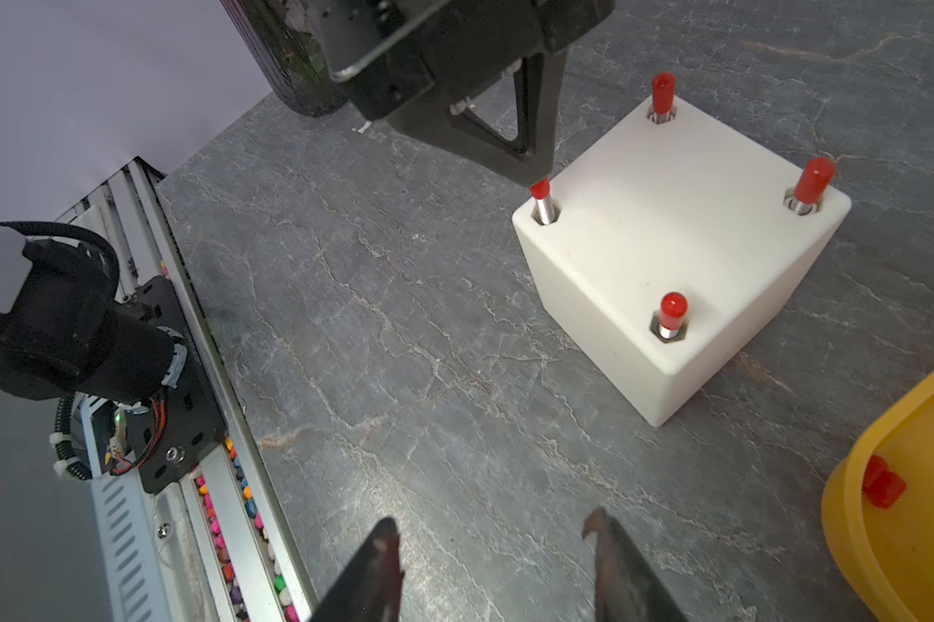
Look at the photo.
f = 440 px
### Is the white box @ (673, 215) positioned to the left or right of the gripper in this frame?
Pretty sure it's right.

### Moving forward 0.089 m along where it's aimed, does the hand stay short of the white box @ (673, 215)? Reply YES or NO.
YES.

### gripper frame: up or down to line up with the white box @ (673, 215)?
It's up.

